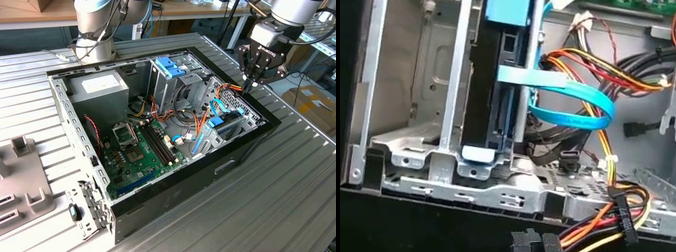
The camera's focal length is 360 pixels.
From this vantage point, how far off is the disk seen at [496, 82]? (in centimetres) 19.1 centimeters
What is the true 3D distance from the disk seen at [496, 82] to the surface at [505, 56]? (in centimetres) 1.5 centimeters
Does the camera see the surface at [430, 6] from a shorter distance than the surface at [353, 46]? no
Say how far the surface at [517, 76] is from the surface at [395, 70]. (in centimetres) 13.6 centimeters
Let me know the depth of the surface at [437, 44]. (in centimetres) 34.0 centimeters
